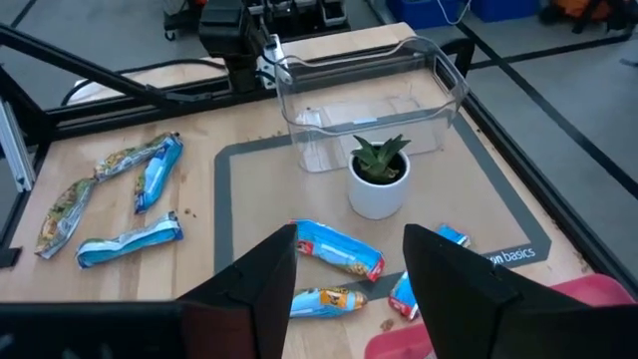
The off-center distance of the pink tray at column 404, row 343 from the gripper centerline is 7.8 centimeters to the right.
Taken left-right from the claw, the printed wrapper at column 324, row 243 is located 0.6 centimeters to the left.
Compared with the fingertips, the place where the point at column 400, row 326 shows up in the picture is lower.
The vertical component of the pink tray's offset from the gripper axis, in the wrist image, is 22.3 centimeters down.
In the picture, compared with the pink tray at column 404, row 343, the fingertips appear higher.
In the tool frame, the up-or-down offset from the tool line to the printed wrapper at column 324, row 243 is 15.1 centimeters down.
